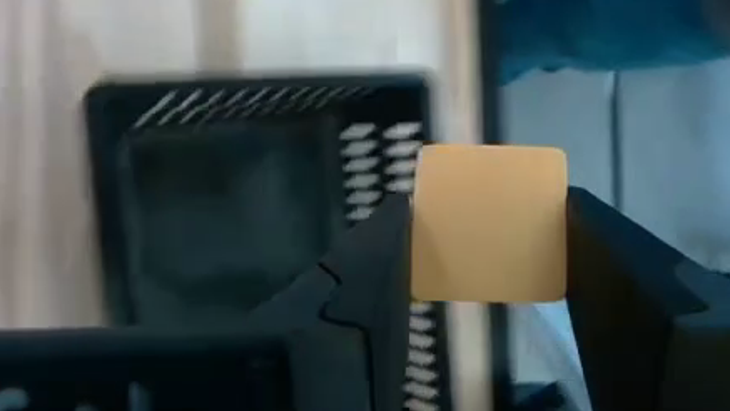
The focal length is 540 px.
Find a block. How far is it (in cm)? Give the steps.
Pixel: (491, 187)
Opposite edges: (487, 301), (490, 146)
Apparent size = √((490 - 487)² + (301 - 146)²) = 155 px
True size ≈ 3.0 cm
Distance = focal length · true size / apparent size = 540 · 3.0 / 155 = 10.5 cm
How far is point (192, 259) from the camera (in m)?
0.195
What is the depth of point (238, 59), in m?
0.210
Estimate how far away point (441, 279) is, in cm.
10.3
